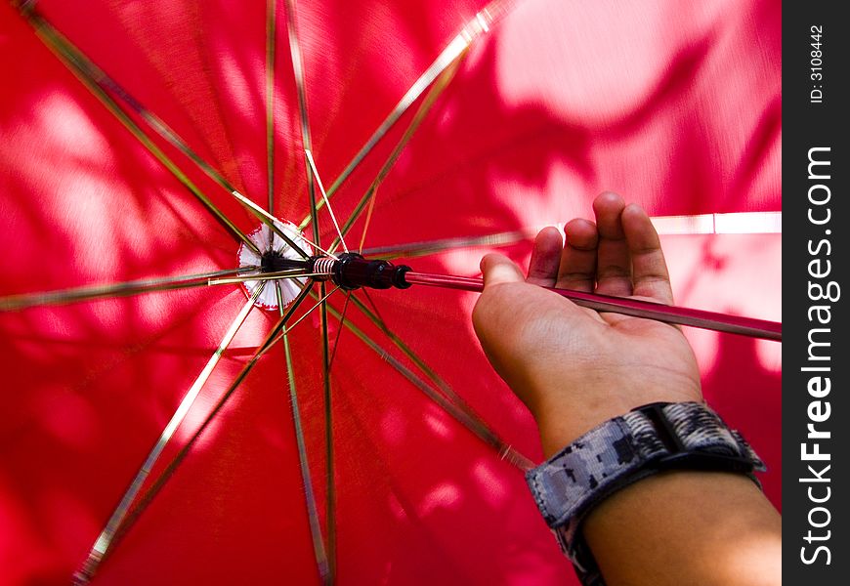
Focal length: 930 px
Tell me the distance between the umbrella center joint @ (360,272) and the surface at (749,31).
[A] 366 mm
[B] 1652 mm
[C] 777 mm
[A]
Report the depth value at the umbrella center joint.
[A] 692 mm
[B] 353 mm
[A]
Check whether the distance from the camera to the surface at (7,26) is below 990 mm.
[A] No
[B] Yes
[B]
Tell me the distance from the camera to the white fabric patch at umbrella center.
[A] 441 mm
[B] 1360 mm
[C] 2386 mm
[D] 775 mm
[D]
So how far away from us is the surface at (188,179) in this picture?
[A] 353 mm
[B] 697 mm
[B]
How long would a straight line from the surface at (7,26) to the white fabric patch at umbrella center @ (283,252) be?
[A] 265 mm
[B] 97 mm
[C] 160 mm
[A]
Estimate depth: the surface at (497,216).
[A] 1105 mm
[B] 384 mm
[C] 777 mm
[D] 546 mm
[C]
